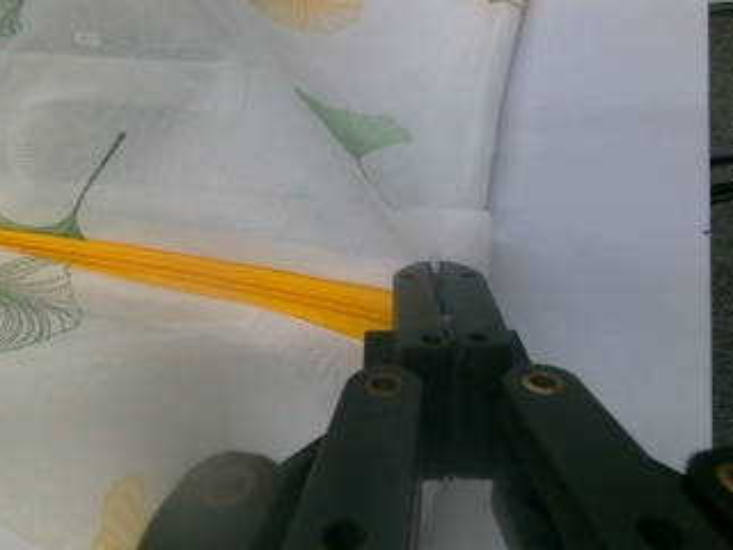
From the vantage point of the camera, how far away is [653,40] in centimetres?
18.8

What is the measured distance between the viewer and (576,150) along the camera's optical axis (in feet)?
0.587

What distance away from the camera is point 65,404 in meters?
0.174

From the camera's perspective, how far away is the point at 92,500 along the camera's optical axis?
16.1 centimetres

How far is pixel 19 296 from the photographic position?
0.190 metres

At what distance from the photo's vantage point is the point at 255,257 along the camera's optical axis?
0.567ft

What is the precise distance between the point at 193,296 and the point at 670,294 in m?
0.154

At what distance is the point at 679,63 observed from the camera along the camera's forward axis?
18.2 centimetres

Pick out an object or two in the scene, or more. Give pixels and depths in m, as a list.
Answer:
- zipper (253, 285): 0.166 m

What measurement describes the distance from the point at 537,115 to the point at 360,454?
0.557ft

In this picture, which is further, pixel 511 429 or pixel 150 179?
pixel 150 179

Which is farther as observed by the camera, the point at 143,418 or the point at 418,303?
the point at 143,418

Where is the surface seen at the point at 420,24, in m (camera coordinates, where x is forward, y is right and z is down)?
(0.222, 0.024, -0.113)

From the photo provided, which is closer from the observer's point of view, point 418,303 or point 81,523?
point 418,303

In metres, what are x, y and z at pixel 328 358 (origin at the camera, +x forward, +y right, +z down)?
(0.145, -0.011, 0.024)

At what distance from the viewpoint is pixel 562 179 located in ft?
0.575

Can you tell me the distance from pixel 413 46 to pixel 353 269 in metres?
0.119

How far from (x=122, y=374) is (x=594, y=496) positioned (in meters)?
0.160
